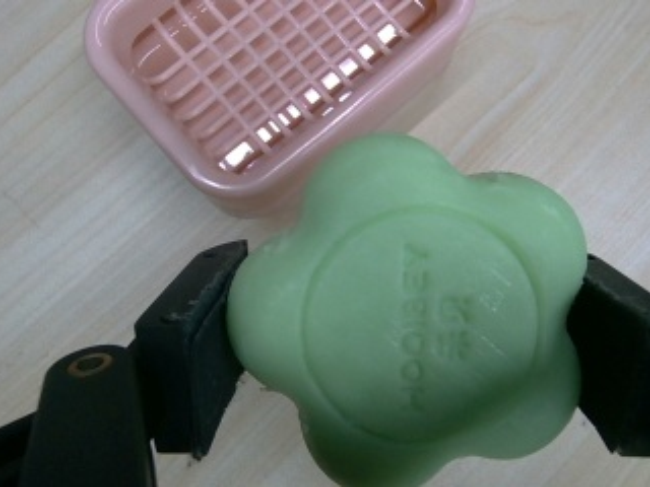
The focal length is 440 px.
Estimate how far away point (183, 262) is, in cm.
17.0
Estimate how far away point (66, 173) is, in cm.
16.9
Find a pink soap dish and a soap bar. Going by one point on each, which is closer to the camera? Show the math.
Pink soap dish: pixel (252, 82), depth ≈ 16.2 cm
Soap bar: pixel (399, 303), depth ≈ 7.0 cm
Compare the depths: 7.0 < 16.2
Closer: soap bar
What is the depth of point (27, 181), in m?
0.168
